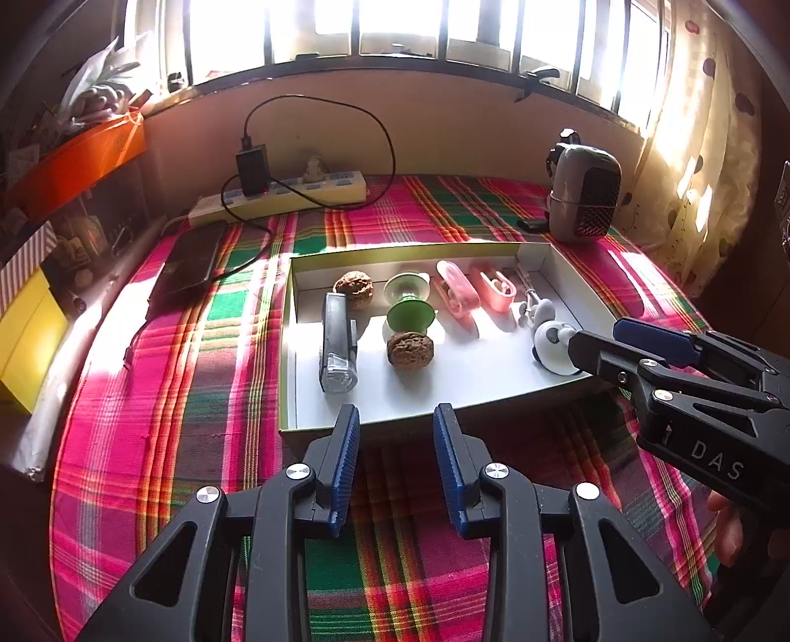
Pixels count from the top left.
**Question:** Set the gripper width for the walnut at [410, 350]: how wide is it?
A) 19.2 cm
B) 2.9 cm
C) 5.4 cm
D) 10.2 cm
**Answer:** B) 2.9 cm

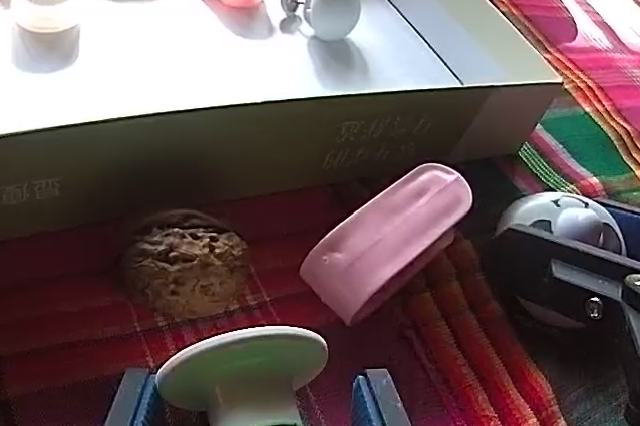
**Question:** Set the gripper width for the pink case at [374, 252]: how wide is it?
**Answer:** 2.0 cm.

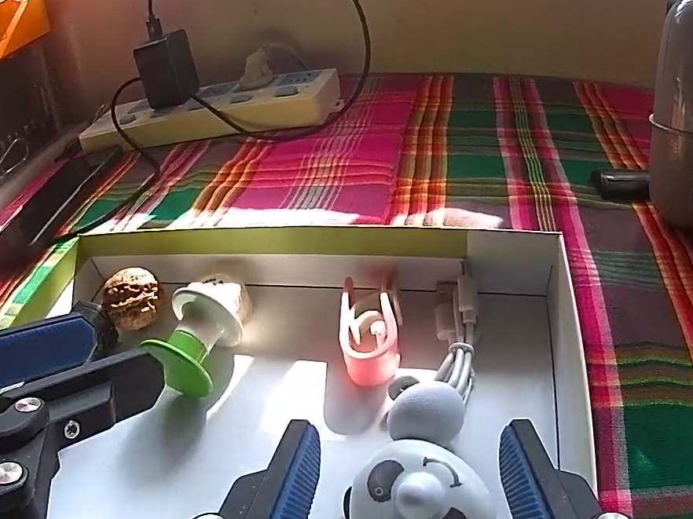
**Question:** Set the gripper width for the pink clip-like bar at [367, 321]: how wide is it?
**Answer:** 2.2 cm.

